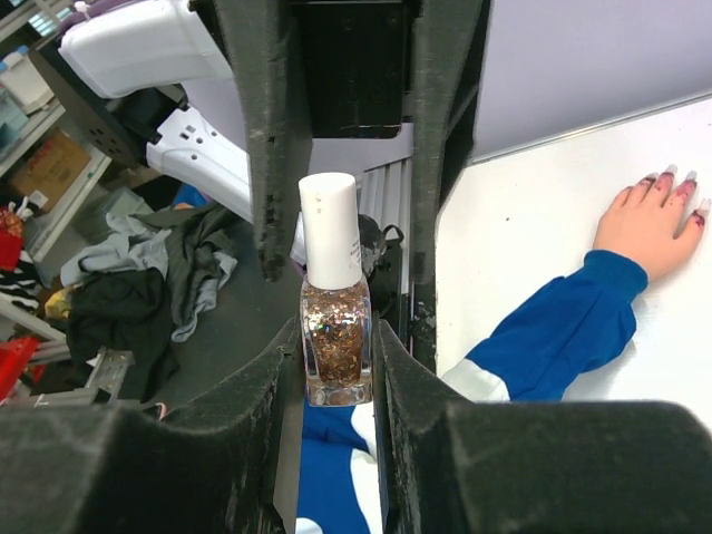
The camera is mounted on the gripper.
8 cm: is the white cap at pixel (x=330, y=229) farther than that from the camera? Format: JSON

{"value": true}

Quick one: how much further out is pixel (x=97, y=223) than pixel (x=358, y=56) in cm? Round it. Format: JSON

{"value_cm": 206}

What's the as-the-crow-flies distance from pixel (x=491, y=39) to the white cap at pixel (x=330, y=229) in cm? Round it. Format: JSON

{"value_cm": 56}

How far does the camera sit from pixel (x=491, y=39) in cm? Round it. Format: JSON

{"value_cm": 57}

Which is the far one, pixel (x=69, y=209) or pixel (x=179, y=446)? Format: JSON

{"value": "pixel (x=69, y=209)"}

